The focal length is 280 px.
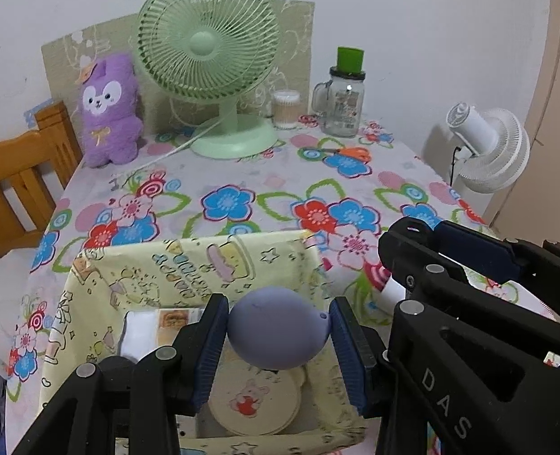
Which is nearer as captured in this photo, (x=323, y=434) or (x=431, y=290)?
(x=431, y=290)

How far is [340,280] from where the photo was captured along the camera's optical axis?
0.29m

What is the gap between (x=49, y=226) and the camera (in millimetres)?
343

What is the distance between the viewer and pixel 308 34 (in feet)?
1.64

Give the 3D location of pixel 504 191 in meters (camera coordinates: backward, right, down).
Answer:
(-1.008, 1.092, -0.179)

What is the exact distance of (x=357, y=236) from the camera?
340 millimetres

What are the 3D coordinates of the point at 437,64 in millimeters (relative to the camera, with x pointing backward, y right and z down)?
(-602, 456, -473)

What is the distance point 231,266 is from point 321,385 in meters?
0.11

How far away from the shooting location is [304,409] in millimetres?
186

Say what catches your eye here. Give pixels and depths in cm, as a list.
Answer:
- printed white packet (159, 327): 21.4 cm
- yellow cartoon-print fabric storage box (165, 271): 20.5 cm

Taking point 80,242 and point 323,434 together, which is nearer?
point 323,434

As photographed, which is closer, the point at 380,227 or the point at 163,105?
the point at 380,227

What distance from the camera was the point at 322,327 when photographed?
111mm

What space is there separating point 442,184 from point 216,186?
395mm

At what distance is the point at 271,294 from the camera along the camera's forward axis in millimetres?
118

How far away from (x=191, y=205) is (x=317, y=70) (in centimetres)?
43.6

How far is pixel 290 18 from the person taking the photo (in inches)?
18.21

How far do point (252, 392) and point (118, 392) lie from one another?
0.15m
